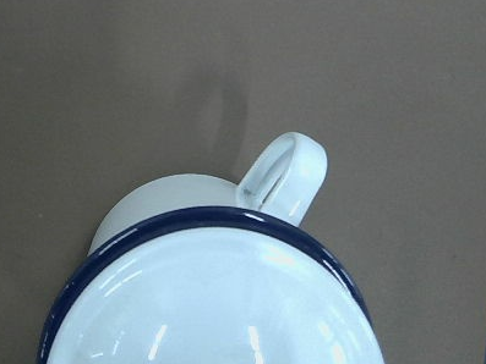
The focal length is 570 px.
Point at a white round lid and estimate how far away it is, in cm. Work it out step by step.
Location: (203, 313)
Opposite edges: (64, 315), (364, 315)
Span in pixels = 364 - 64 = 300 px
Actual span ≈ 8.6 cm
Depth = focal length · actual span / span in pixels = 570 · 8.6 / 300 = 16.3 cm
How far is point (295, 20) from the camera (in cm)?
28.3
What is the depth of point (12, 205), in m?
0.28
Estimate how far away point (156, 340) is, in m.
0.15
